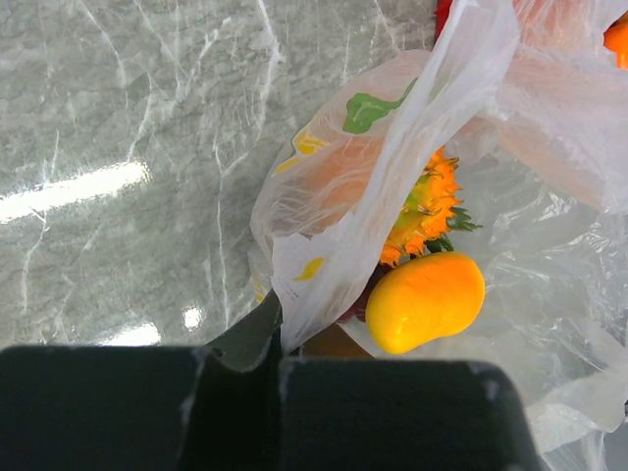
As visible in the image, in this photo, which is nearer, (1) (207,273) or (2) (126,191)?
(2) (126,191)

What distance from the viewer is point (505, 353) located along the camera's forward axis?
0.30 meters

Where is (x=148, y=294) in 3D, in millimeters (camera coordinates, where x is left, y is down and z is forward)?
(131, 45, 305)

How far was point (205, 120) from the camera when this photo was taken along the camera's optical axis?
307 mm

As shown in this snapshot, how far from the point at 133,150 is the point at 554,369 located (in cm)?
36.2

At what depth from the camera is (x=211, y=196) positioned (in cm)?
31.5

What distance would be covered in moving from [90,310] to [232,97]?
0.20 m

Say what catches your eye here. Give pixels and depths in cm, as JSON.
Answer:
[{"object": "mango", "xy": [424, 300], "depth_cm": 26.9}]

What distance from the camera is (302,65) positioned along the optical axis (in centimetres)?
33.3

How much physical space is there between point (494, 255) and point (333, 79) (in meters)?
0.21

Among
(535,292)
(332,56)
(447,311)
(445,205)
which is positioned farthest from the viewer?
(332,56)

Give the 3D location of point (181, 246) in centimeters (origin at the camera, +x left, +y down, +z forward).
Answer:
(10.6, 0.7, 31.0)

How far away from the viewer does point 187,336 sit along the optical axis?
319 millimetres

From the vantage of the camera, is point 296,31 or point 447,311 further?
point 296,31

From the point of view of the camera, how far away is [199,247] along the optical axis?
0.32m

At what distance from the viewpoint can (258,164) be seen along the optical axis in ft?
1.07

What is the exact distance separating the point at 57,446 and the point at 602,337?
36.0cm

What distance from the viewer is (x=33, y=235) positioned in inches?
10.69
